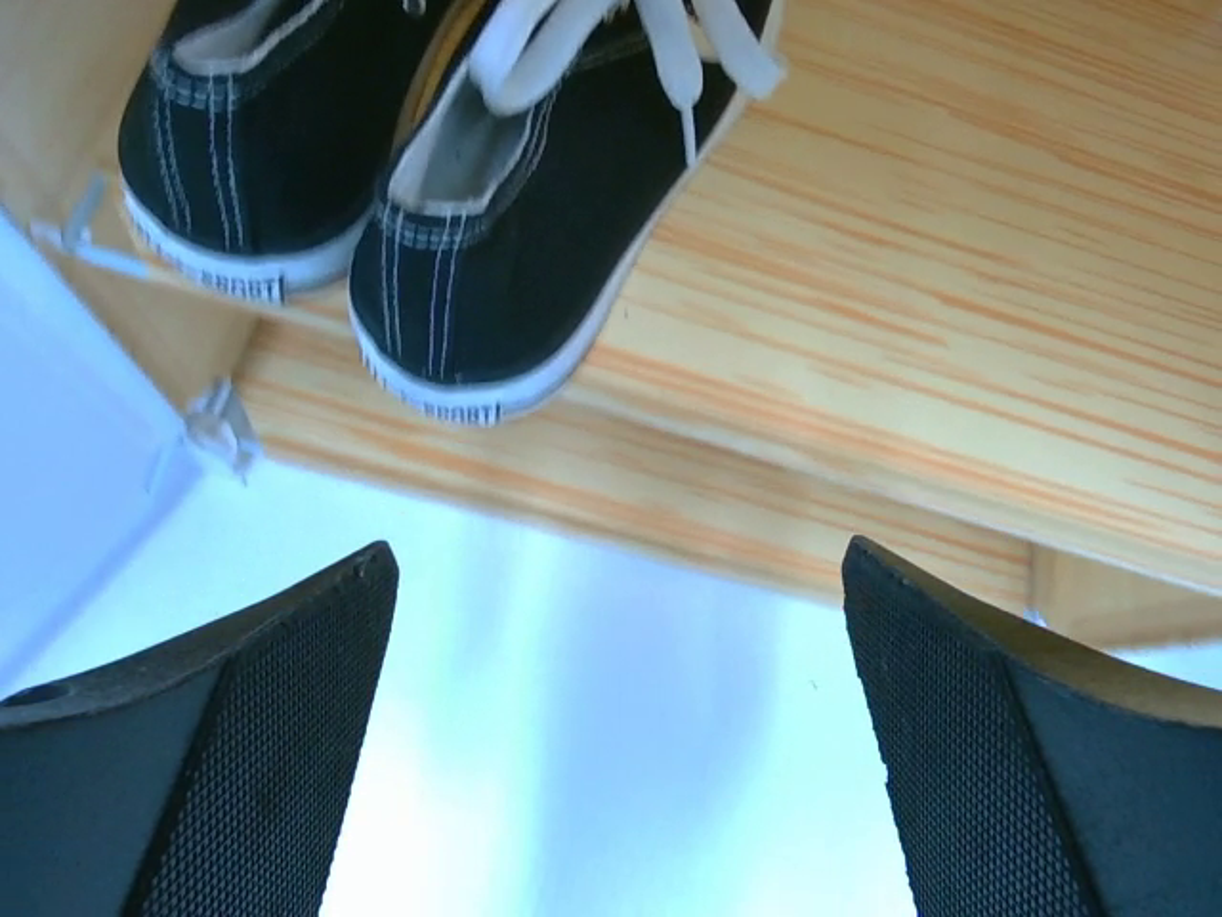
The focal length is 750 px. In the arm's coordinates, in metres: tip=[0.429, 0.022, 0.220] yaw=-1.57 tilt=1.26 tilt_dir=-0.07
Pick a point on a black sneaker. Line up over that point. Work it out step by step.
Black sneaker: at (537, 172)
Spot straight below the gripper: (519, 667)
Error right in the picture ≈ -0.019 m (measured parallel to the ground, though from here the point appears right of the landing spot)
Error up in the picture ≈ 0.092 m
Picture right, in the arm's axes = (cos(yaw), sin(yaw)) = (cos(-1.57), sin(-1.57)) = (0.001, -1.000)
Picture up, in the arm's axes = (-sin(yaw), cos(yaw)) = (1.000, 0.001)
Move = error right × picture right + error up × picture up = -0.019 × (0.001, -1.000) + 0.092 × (1.000, 0.001) = (0.092, 0.019) m
Goal = tip + move = (0.429, 0.022) + (0.092, 0.019) = (0.521, 0.041) m
Distance to move = √(0.092² + 0.019²) = 0.094 m
Lined up to begin with (within 0.02 m)? 0.094 ≥ 0.02, so no
